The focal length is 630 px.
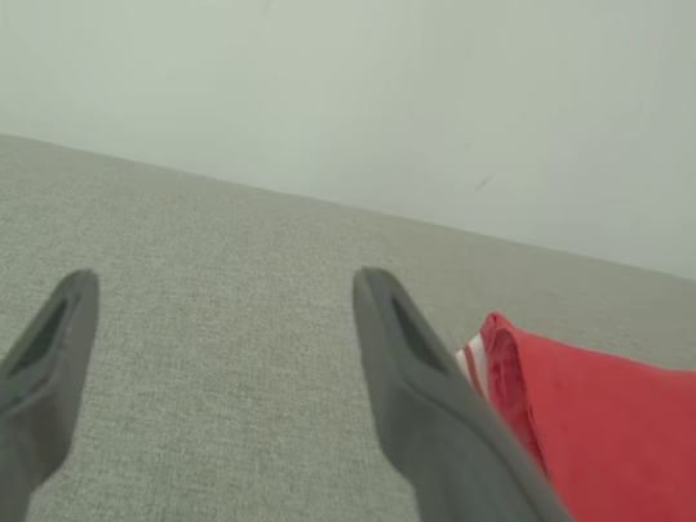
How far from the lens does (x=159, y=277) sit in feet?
1.07

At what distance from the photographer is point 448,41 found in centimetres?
64.7

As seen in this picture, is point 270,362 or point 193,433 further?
point 270,362

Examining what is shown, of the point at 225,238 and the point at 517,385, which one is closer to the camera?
the point at 517,385

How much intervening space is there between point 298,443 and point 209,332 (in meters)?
0.07

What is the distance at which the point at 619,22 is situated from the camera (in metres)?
0.67

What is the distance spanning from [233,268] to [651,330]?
0.28m

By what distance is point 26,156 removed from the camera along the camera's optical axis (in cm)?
42.7

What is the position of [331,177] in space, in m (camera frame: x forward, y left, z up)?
(0.692, 0.020, 0.091)

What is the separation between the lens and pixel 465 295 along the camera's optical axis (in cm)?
41.6

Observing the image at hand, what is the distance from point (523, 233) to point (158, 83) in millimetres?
437

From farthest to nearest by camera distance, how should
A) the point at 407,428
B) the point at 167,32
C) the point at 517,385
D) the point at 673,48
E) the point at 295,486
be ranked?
the point at 673,48 → the point at 167,32 → the point at 517,385 → the point at 295,486 → the point at 407,428

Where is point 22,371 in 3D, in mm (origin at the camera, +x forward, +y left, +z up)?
(77, 43, -15)

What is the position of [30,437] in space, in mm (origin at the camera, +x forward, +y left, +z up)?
(73, 40, -23)

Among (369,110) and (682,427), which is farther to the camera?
(369,110)

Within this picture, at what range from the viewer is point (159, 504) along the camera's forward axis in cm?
21.5

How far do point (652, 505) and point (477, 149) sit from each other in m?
0.49

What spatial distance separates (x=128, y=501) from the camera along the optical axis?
0.694 feet

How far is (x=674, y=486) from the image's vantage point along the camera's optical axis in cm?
26.6

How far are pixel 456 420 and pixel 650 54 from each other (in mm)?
704

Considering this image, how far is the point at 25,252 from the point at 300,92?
393mm

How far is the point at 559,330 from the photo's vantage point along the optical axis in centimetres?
41.1

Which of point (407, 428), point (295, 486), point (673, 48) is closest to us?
point (407, 428)
